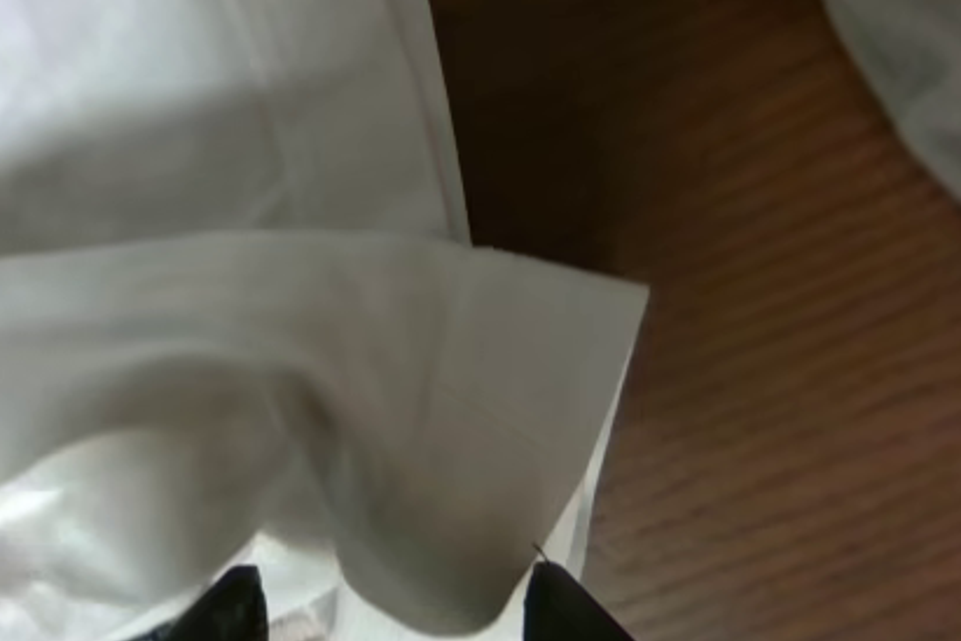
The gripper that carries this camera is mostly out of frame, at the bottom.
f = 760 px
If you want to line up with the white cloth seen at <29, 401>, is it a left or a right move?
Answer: Left
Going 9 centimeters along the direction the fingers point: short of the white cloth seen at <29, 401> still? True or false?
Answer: False
